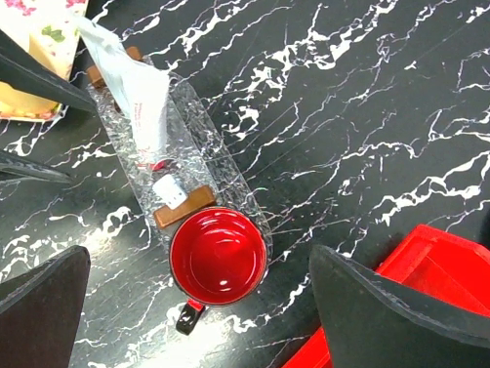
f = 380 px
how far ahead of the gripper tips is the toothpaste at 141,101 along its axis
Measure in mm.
188 millimeters

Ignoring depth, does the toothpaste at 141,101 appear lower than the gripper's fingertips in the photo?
no

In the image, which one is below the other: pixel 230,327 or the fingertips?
pixel 230,327

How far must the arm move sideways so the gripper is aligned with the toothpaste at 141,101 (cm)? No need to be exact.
5 centimeters left

